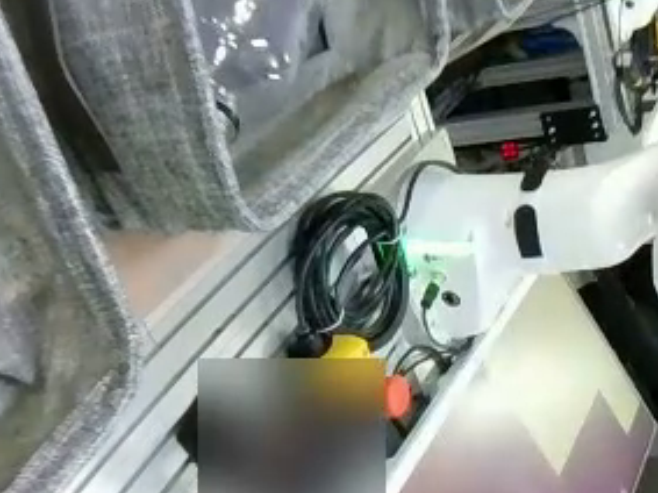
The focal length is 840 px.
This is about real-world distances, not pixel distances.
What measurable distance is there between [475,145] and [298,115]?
1792 mm

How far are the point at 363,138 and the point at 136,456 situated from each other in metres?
0.30

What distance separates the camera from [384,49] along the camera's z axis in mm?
588

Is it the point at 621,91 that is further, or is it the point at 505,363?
the point at 621,91

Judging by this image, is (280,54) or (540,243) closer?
(280,54)

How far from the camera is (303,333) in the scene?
797 millimetres

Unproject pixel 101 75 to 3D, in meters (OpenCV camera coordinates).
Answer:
(-0.098, -0.073, 0.348)

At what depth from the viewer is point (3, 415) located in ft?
1.11

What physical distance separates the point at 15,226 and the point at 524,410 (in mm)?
812

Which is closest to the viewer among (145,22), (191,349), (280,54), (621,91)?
(145,22)

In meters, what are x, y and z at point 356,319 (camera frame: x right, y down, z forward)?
(0.027, 0.073, 0.839)

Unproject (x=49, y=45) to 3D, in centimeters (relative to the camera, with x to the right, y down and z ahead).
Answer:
(-12.2, -8.8, 34.7)

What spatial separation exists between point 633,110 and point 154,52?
5.976 feet

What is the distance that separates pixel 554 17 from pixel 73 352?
1.69 metres

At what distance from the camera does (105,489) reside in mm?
586

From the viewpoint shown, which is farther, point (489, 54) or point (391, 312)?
point (489, 54)

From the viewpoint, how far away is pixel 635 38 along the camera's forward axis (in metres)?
1.87

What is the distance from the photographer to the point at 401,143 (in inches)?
37.86

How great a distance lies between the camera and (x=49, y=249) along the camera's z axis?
0.33 meters

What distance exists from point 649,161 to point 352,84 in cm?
41.0

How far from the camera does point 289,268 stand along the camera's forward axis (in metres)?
0.79

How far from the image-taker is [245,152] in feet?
1.55

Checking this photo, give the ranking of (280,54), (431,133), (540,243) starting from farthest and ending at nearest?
(431,133) → (540,243) → (280,54)
